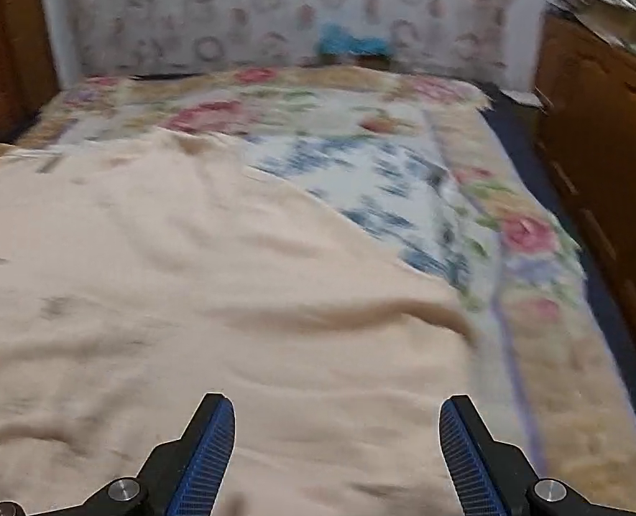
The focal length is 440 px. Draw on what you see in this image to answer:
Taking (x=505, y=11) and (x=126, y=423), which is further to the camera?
(x=505, y=11)

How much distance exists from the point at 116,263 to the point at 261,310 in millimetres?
104

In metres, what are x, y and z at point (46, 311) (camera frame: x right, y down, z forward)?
(-0.158, 0.028, 0.223)

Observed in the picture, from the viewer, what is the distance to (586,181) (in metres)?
1.40

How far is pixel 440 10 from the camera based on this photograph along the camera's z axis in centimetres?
168.9

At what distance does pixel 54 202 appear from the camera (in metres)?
0.32

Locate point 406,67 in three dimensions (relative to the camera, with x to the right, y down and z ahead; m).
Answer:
(0.391, -0.875, 1.871)

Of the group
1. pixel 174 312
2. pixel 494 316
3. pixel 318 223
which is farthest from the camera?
pixel 494 316

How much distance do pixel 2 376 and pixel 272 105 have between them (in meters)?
1.09

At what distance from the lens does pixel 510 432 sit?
17.27 inches

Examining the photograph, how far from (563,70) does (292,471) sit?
6.277 feet

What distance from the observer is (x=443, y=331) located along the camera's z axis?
213 millimetres

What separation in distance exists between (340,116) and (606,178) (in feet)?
3.04

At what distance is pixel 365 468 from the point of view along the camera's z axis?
0.16m

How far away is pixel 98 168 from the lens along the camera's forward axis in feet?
1.16

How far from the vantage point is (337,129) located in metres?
1.02

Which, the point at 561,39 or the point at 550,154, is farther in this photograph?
the point at 550,154

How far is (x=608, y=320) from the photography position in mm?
571

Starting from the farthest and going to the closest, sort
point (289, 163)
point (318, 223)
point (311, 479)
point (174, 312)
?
point (289, 163) > point (318, 223) > point (174, 312) > point (311, 479)

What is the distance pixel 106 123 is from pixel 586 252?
48.77 inches

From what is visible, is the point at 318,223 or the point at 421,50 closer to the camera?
the point at 318,223

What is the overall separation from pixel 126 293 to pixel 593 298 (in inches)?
25.92

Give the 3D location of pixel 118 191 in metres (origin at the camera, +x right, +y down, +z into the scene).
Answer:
(-0.154, -0.053, 0.318)
